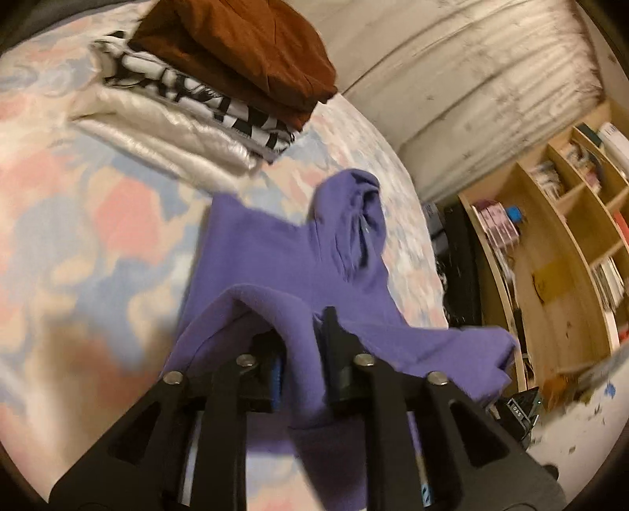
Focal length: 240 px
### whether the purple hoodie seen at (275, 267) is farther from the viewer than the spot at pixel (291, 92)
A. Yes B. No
A

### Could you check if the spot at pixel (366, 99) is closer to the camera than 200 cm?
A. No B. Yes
B

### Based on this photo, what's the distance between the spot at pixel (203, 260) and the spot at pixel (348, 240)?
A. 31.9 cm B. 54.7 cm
A

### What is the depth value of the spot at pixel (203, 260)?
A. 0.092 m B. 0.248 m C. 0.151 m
B

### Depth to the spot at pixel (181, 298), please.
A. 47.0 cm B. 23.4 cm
B

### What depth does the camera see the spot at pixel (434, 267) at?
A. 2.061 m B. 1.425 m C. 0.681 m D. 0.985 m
D

